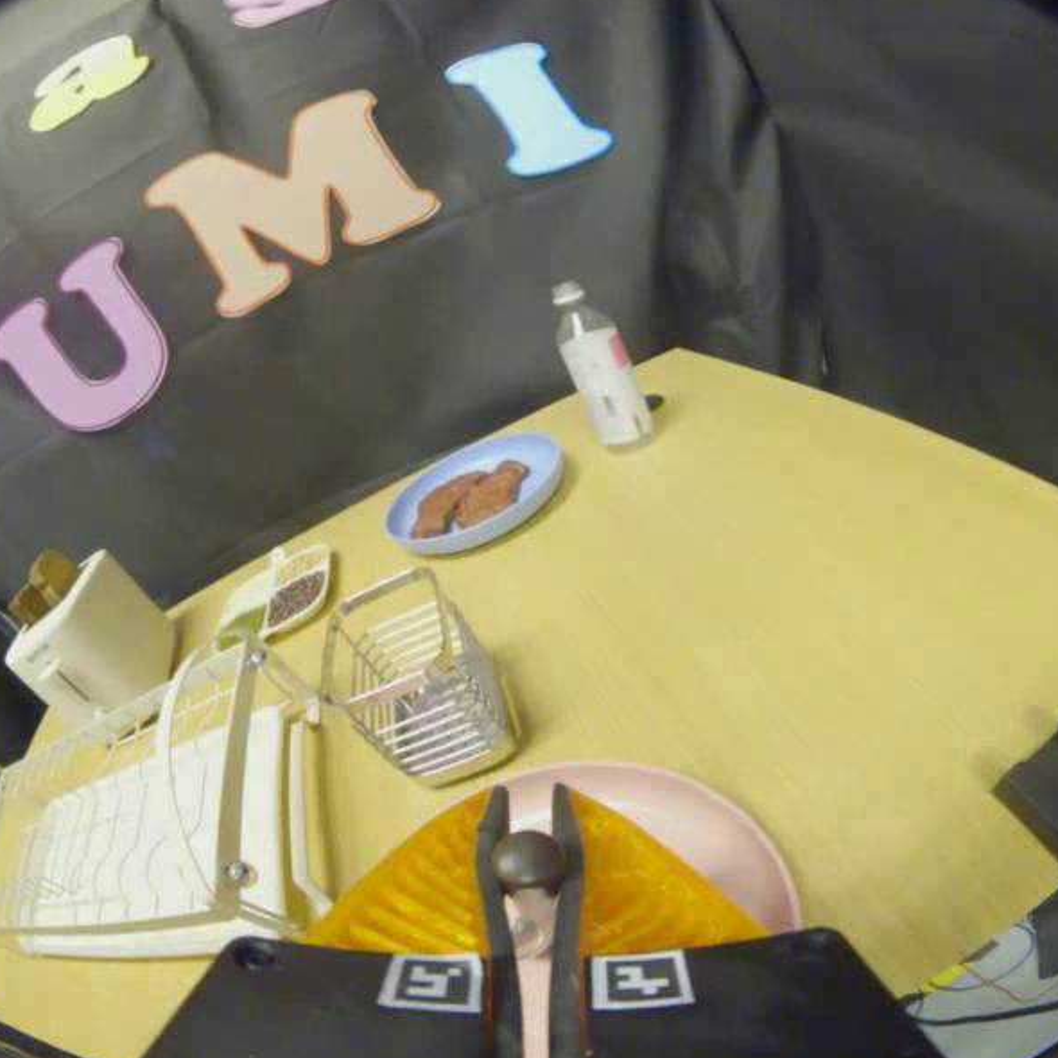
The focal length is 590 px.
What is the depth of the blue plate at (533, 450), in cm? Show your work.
True size: about 21.7 cm
Edge pixels: (391, 537), (559, 453)
Size in pixels = sqrt((559 - 391)^2 + (537 - 453)^2) = 188 px
Distance from the camera = focal length * true size / size in pixels = 590 * 21.7 / 188 = 68.1 cm
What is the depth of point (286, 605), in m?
0.623
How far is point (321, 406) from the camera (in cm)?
86.0
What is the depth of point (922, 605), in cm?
30.6
